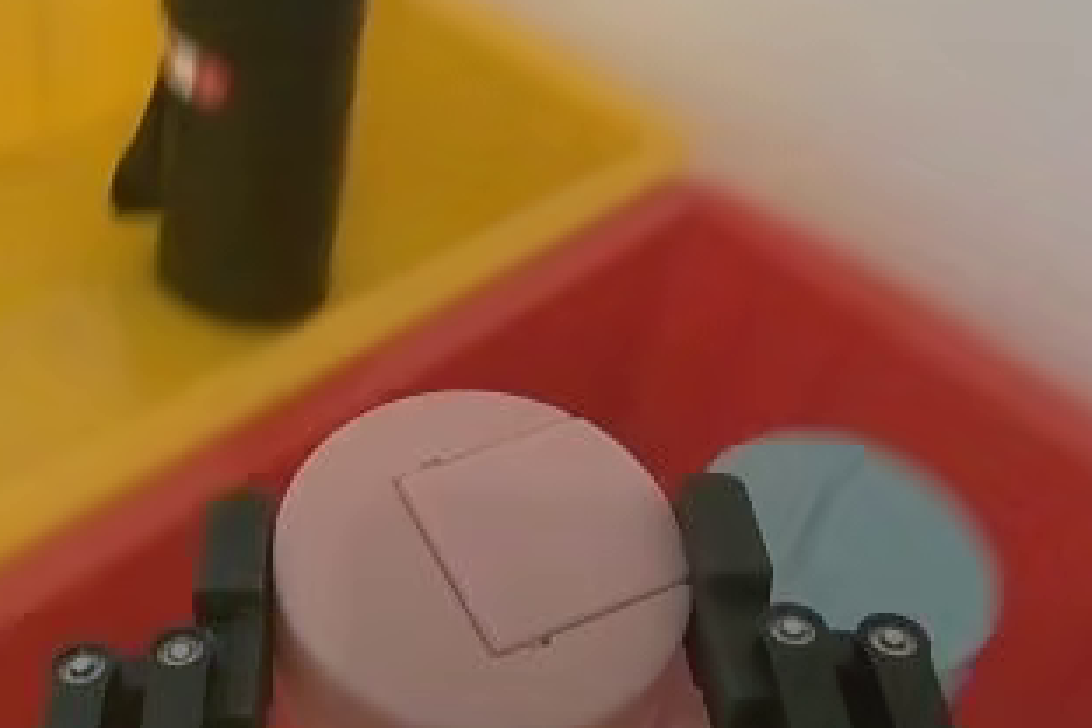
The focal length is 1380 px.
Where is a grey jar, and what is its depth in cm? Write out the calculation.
Location: (859, 530)
Edge pixels: (718, 465), (999, 608)
Apparent size = √((999 - 718)² + (608 - 465)²) = 315 px
True size ≈ 4.4 cm
Depth = focal length · true size / apparent size = 1380 · 4.4 / 315 = 19.3 cm
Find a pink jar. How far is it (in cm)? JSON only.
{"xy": [463, 582], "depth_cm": 15.4}
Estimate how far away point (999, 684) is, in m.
0.277
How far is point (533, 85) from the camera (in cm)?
31.4
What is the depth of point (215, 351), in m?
0.328
